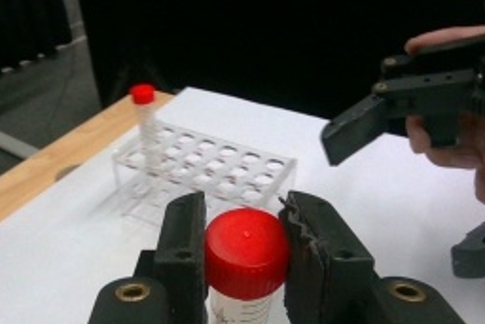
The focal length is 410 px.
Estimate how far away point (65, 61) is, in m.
2.381
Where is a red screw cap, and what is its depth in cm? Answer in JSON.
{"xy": [247, 247], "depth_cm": 8.6}
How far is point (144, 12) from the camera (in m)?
1.263
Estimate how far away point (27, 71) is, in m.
2.305
